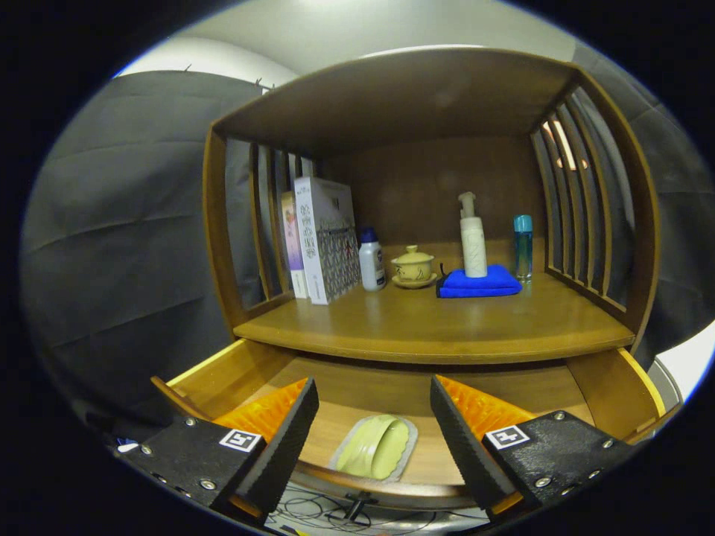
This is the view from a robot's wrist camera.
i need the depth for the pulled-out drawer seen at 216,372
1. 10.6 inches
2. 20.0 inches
1
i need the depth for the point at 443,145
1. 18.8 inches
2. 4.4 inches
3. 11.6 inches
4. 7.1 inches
1
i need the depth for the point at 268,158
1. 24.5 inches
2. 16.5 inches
2
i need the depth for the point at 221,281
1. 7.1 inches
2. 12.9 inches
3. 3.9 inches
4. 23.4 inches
2
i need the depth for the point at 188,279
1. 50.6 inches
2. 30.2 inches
2
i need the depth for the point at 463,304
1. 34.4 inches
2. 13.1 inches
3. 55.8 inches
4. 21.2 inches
2
